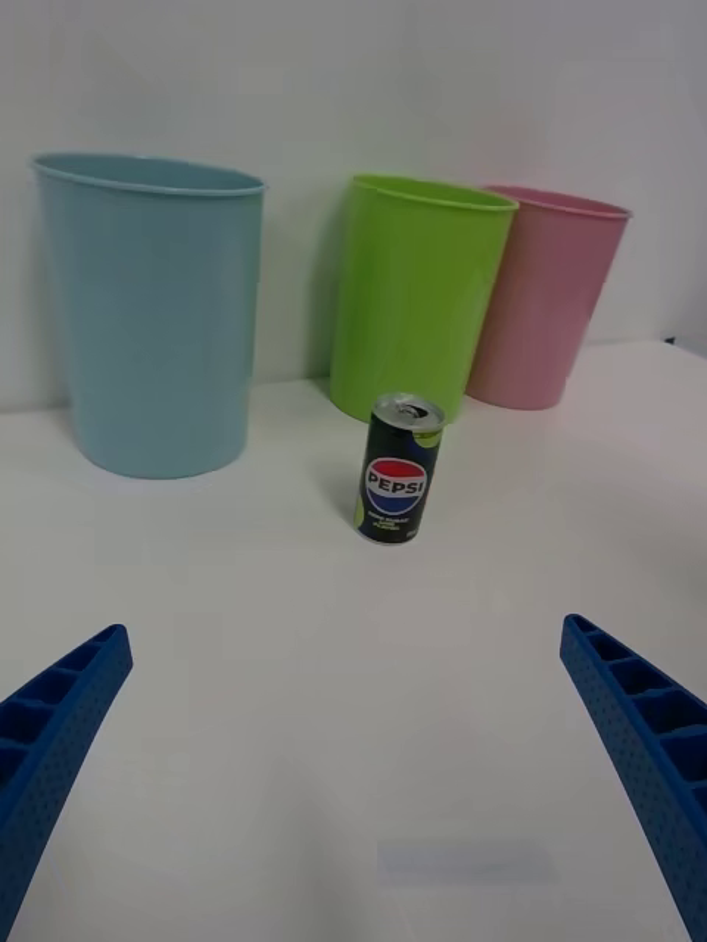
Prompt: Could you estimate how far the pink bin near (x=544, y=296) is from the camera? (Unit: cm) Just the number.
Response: 61.8

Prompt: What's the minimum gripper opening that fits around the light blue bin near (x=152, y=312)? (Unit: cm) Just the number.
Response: 14.8

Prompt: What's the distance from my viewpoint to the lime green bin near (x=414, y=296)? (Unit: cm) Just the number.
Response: 53.2

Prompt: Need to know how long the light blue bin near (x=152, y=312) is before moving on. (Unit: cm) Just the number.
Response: 26.8

